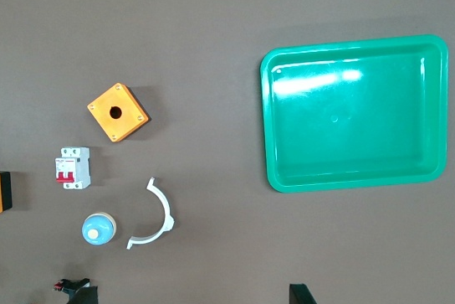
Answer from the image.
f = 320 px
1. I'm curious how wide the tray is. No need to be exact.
around 13 inches
